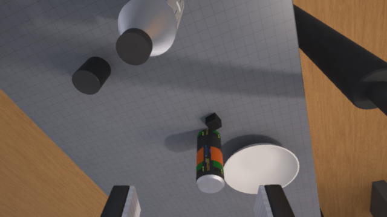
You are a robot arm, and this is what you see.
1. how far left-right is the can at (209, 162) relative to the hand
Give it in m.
About 0.027 metres to the right, I think.
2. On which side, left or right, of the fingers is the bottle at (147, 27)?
Easy: left.
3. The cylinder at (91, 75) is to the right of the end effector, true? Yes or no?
No.
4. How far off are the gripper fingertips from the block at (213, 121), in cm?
The gap is 34.9 centimetres.
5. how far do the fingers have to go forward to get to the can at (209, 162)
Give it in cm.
Still 22.1 centimetres.
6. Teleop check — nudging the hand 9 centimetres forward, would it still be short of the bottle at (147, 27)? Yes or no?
Yes.
